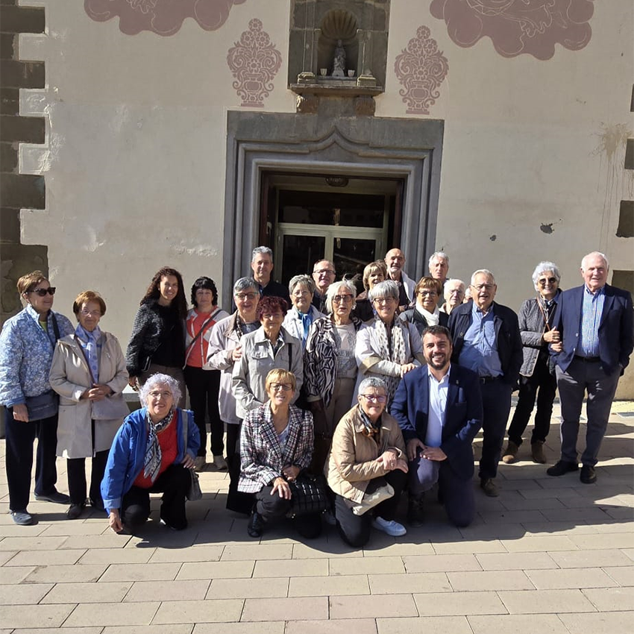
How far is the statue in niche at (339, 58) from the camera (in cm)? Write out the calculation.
Endpoints: (339, 39), (338, 77)
Real span: about 38.3 cm
Apparent span = sqrt((339 - 338)^2 + (77 - 39)^2) = 38 px
Focal length: about 540 px
Depth = focal length * real span / apparent span = 540 * 38.3 / 38 = 544.3 cm
